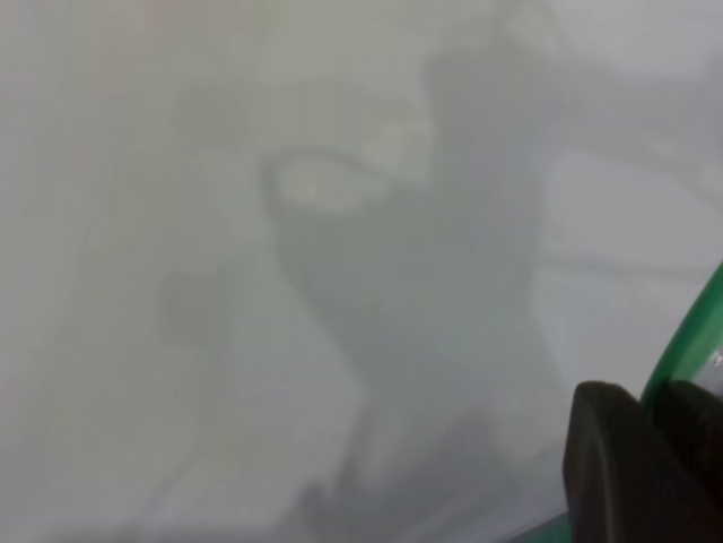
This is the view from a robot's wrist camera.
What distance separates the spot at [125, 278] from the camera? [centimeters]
28.4 cm from the camera.
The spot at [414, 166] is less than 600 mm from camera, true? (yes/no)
Yes.
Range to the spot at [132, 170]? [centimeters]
It's roughly 30.2 cm from the lens.
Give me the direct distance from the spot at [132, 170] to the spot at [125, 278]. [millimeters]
Somewhere around 50 mm.
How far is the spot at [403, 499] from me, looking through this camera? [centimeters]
That's 27.7 cm.
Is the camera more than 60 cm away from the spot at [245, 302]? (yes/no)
No.
